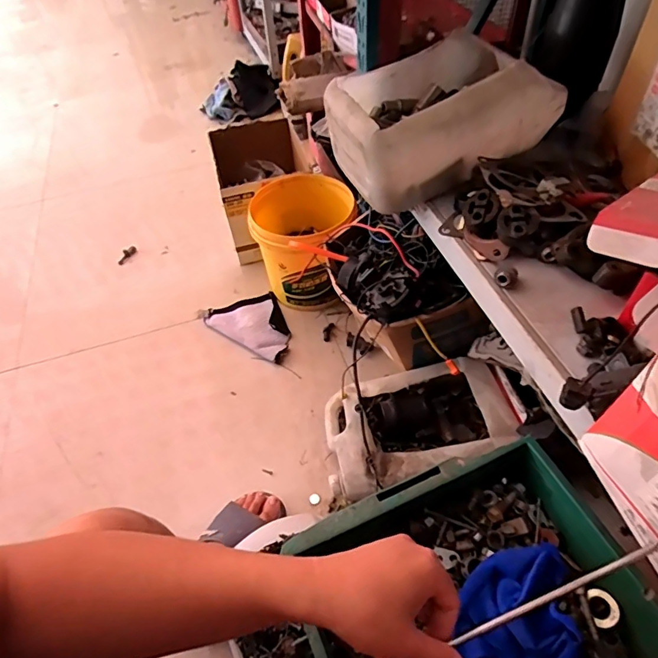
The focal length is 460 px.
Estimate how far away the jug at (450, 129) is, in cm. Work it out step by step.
Opposite edges: (357, 191), (566, 88)
True size ≈ 38.5 cm
Apparent size = √((566 − 357)² + (191 − 88)²) = 233 px
Depth = focal length × true size / apparent size = 460 × 38.5 / 233 = 76.0 cm
